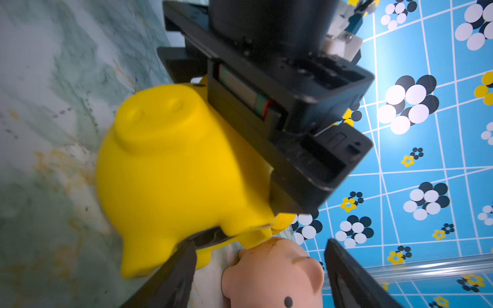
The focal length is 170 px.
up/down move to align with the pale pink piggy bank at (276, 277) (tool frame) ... 0.08 m down
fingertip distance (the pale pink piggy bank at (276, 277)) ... 0.09 m
